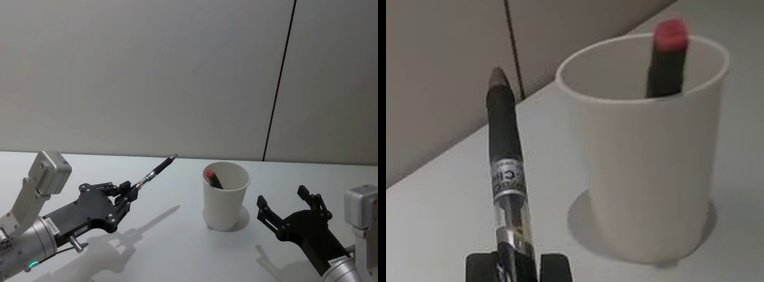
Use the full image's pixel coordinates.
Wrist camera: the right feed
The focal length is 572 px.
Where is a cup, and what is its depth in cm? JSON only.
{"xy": [651, 164], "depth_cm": 28.7}
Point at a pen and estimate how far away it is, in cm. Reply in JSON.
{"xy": [510, 191], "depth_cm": 19.3}
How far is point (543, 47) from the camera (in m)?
0.58
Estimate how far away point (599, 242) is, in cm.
35.9
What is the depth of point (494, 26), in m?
0.52
